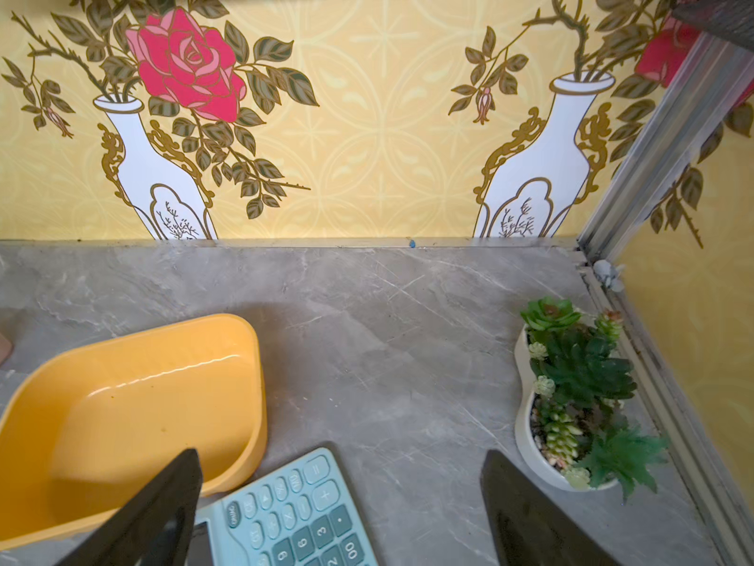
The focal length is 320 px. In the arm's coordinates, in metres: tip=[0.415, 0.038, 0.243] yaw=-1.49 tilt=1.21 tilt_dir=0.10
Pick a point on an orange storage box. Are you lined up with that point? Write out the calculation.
Orange storage box: pixel (133, 397)
Spot straight below the gripper: (348, 550)
Gap right in the image ≈ -0.244 m
Gap up in the image ≈ 0.130 m
Image right, in the arm's axes = (cos(yaw), sin(yaw)) = (cos(-1.49), sin(-1.49)) = (0.081, -0.997)
Image up, in the arm's axes = (-sin(yaw), cos(yaw)) = (0.997, 0.081)
Move = gap right × image right + gap up × image up = -0.244 × (0.081, -0.997) + 0.130 × (0.997, 0.081) = (0.110, 0.254) m
Target = tip + move = (0.415, 0.038) + (0.110, 0.254) = (0.525, 0.292) m
Distance to move = √(0.110² + 0.254²) = 0.277 m
Lined up (within 0.02 m)? 0.277 ≥ 0.02, so no
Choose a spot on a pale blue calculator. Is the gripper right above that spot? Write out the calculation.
Pale blue calculator: pixel (290, 520)
Spot straight below the gripper: (348, 550)
Gap right in the image ≈ -0.050 m
Gap up in the image ≈ 0.019 m
Image right, in the arm's axes = (cos(yaw), sin(yaw)) = (cos(-1.49), sin(-1.49)) = (0.081, -0.997)
Image up, in the arm's axes = (-sin(yaw), cos(yaw)) = (0.997, 0.081)
Move = gap right × image right + gap up × image up = -0.050 × (0.081, -0.997) + 0.019 × (0.997, 0.081) = (0.015, 0.051) m
Target = tip + move = (0.415, 0.038) + (0.015, 0.051) = (0.430, 0.089) m
Distance to move = √(0.015² + 0.051²) = 0.053 m
Lined up (within 0.02 m)? 0.053 ≥ 0.02, so no
